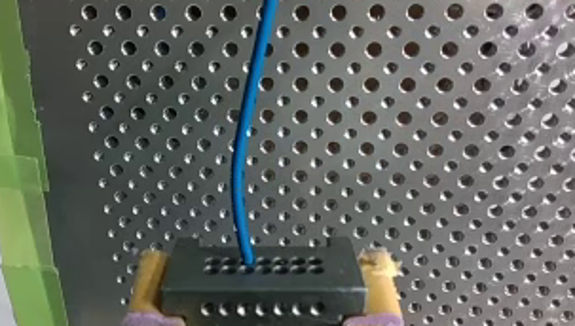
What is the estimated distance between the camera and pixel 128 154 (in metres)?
0.363

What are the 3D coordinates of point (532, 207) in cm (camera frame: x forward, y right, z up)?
(36.1, 15.1, -2.8)

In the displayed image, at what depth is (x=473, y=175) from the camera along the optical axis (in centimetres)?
34.9

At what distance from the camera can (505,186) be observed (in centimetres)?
35.1

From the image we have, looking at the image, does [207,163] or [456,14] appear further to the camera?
[207,163]

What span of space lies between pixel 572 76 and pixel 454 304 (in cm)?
16.8

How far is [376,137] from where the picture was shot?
0.342 meters

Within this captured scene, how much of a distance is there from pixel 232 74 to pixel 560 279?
0.252 metres

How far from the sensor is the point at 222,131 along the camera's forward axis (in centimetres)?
35.0

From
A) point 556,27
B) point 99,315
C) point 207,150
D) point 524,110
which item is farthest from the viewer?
point 99,315

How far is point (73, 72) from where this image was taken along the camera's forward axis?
337 mm

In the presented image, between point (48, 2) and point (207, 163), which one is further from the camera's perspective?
point (207, 163)

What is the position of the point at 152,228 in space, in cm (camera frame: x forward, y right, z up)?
(38.4, -9.2, -4.5)

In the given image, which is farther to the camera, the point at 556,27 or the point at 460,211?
the point at 460,211

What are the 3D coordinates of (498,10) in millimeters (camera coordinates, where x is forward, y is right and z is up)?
(312, 110, 80)

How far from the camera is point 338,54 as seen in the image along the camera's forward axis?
32.6 centimetres

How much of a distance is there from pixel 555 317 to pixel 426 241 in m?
0.107

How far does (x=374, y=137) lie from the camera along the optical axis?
342 millimetres

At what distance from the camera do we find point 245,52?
324 millimetres

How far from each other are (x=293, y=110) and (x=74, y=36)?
133 mm

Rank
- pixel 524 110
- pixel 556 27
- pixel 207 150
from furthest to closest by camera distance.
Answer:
1. pixel 207 150
2. pixel 524 110
3. pixel 556 27

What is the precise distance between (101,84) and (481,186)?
23.7 centimetres

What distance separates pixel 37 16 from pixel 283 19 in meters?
0.141
